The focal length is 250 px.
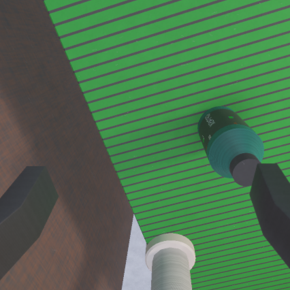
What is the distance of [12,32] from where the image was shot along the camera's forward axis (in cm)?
50.7

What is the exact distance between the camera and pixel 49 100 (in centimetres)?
56.9

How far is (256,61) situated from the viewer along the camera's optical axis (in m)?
0.308

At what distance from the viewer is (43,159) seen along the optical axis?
1.595 ft

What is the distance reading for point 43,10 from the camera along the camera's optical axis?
667 millimetres

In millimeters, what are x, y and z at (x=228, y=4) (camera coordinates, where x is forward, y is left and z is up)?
(286, -100, 168)

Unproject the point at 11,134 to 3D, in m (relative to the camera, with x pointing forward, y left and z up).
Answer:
(0.424, 0.214, 0.016)

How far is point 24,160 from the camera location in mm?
434

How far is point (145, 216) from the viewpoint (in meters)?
0.418

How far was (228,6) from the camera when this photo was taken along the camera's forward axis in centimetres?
28.7

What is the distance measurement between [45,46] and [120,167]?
0.415m

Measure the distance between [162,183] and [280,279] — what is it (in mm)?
329

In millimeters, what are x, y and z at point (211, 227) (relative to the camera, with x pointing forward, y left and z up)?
(419, -117, -145)

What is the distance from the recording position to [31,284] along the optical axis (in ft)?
1.227

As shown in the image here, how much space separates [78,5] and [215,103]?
0.207m
